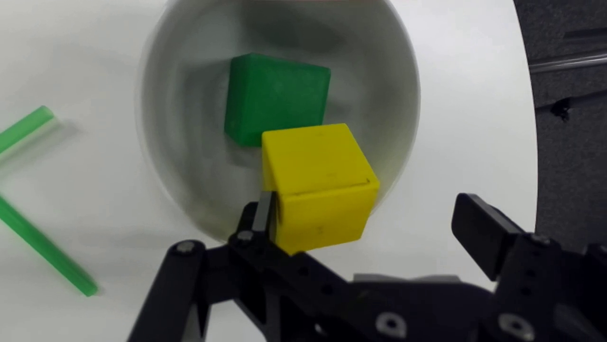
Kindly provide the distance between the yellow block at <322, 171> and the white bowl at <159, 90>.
8.9 cm.
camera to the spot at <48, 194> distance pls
20.4 cm.
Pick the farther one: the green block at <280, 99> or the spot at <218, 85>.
The spot at <218, 85>.
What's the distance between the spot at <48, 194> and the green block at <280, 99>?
15.8 cm.
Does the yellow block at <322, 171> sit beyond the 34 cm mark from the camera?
No.
